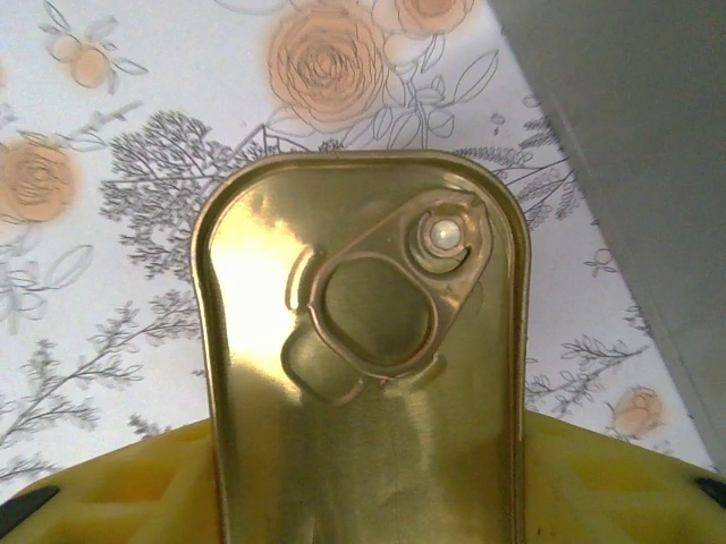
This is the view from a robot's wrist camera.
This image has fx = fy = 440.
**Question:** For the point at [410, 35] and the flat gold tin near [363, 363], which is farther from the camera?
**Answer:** the point at [410, 35]

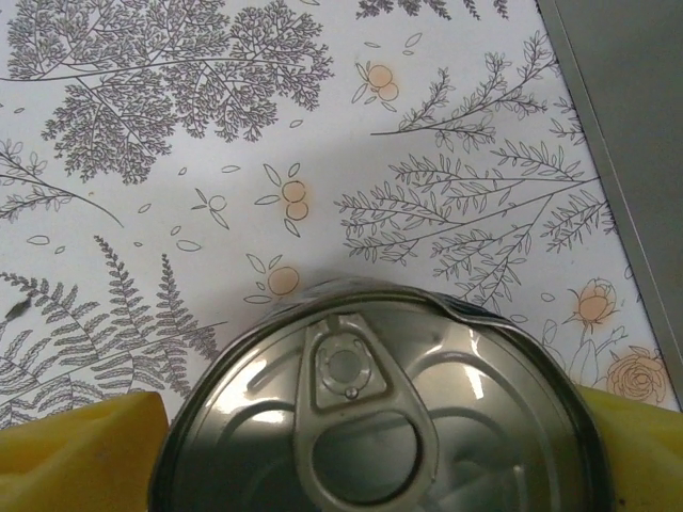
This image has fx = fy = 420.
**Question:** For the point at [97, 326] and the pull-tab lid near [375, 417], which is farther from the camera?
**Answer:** the point at [97, 326]

